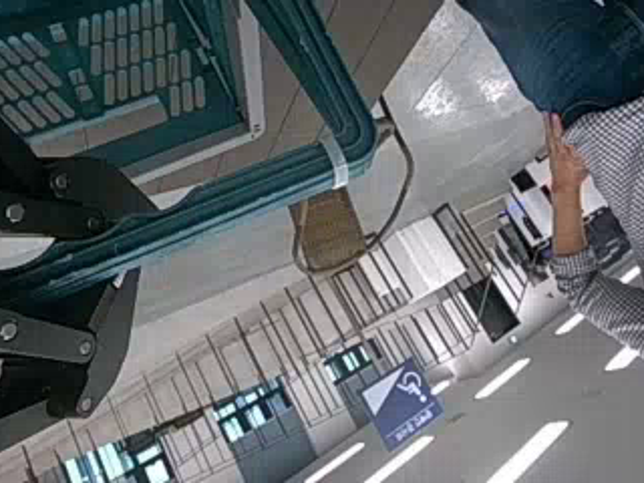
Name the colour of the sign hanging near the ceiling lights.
The hanging sign is blue and white.
What's the camera depth reading for the crate at column 95, row 71?
About 0.315 meters from the camera.
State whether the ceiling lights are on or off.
The ceiling lights are on.
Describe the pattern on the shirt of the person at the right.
Small dark and white checks
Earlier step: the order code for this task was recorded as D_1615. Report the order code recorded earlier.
D_1615
